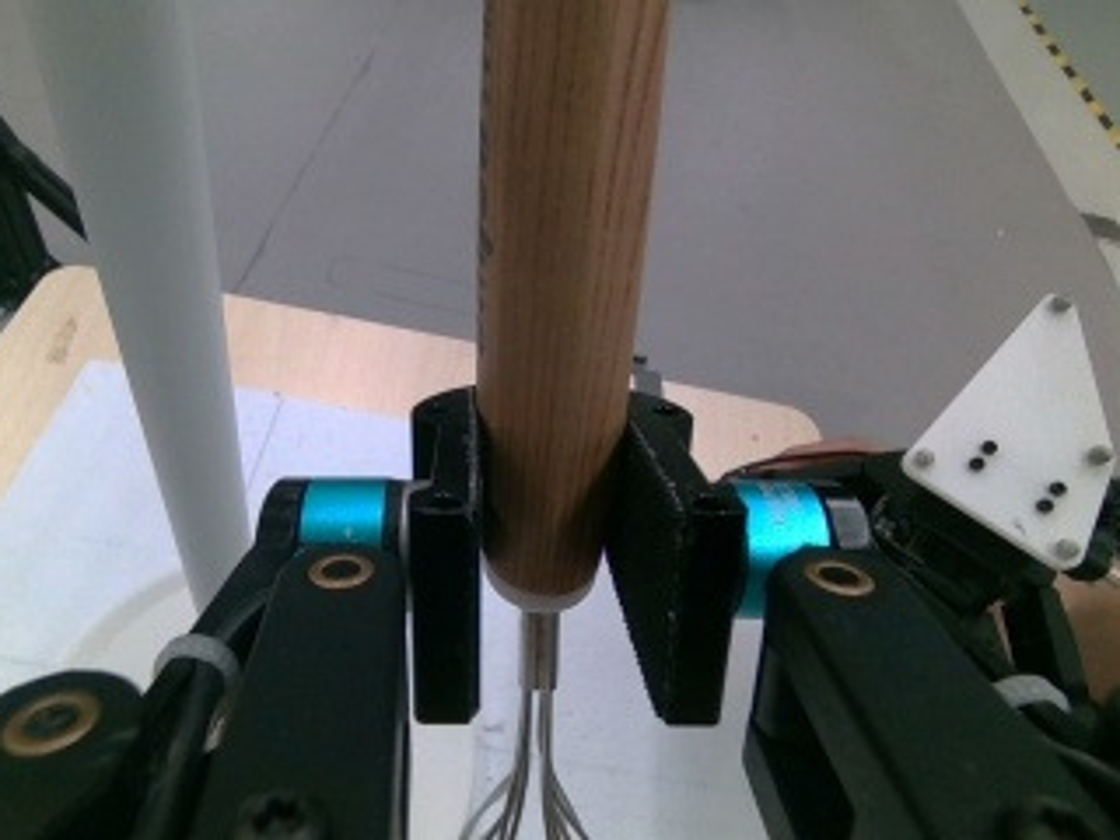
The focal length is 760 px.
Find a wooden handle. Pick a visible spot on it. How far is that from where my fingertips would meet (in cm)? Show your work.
Where the fingertips would meet: pixel (537, 470), depth ~ 11.4 cm
Wooden handle: pixel (572, 50), depth ~ 7.9 cm
Ahead = object depth - fingertip depth = 7.9 - 11.4 = -3.5 cm
Right of the fingertips ~ 0.1 cm
Down from the fingertips ~ -4.6 cm
Straight-line distance = sqrt(ahead**2 + right**2 + down**2) = sqrt((-3.5)**2 + 0.1**2 + (-4.6)**2) = 5.8 cm
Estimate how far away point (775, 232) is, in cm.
177.1
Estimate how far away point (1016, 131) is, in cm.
230.9
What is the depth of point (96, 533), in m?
0.421
